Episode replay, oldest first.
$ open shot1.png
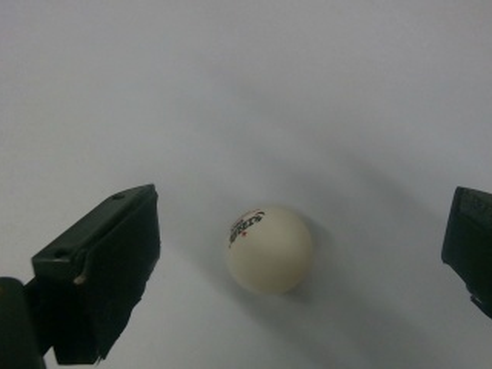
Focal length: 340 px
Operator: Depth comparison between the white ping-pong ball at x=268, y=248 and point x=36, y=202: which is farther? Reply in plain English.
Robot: Point x=36, y=202 is further.
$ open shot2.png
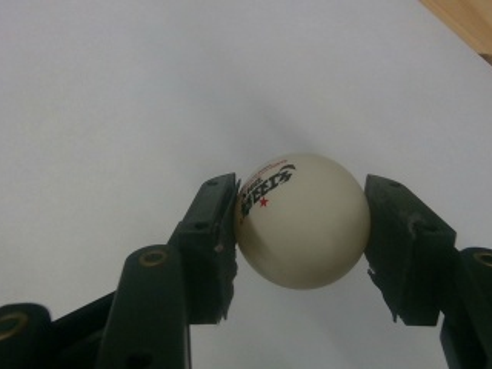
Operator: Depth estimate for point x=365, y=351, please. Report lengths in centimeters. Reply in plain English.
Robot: That's 21.5 cm.
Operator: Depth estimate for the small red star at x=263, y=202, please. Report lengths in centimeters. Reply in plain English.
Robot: About 8.8 cm.
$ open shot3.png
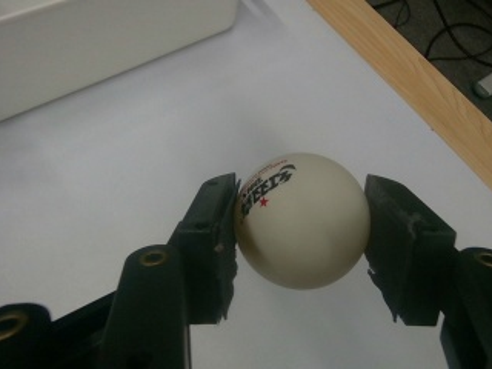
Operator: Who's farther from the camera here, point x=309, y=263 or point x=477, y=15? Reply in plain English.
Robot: The more distant is point x=477, y=15.
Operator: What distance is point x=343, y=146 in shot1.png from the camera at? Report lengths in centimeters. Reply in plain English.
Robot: Roughly 19.1 cm.
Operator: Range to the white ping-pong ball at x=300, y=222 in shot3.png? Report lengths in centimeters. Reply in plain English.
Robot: Its depth is about 8.5 cm.
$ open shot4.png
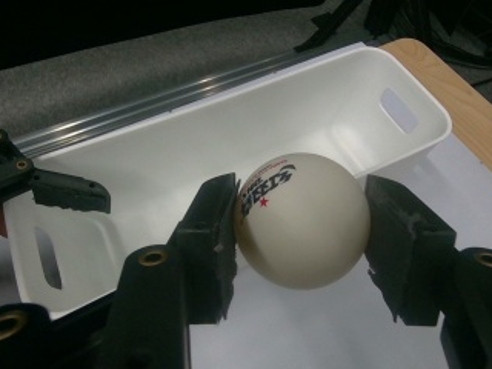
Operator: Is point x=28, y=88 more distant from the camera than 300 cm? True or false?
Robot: False
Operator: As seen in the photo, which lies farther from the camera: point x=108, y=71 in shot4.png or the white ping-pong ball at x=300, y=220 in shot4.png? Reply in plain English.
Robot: Point x=108, y=71 in shot4.png is deeper.
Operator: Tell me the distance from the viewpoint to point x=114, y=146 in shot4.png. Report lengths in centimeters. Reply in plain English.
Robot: It's 22.4 cm away.
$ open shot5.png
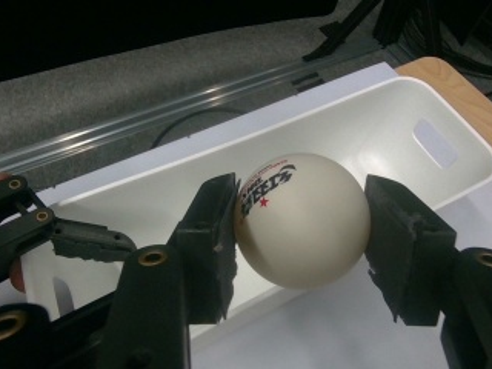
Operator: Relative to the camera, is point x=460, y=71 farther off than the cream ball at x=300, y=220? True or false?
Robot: True
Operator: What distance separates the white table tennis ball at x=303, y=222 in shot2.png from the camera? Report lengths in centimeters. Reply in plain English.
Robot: I'd say 8.4 cm.
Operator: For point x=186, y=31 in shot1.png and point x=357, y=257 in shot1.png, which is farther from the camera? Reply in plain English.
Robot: Point x=186, y=31 in shot1.png, by depth.
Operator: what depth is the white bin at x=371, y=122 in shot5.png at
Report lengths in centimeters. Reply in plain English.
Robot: Estimated at 27.5 cm.
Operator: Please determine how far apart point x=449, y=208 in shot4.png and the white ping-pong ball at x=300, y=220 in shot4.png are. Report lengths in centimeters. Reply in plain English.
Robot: Straight line: 27.6 cm.
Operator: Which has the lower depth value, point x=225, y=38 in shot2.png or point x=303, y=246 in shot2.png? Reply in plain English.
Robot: Going with point x=303, y=246 in shot2.png.
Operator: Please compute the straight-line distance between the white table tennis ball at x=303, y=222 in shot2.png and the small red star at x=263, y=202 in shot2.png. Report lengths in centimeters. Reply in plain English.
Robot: ~1.2 cm
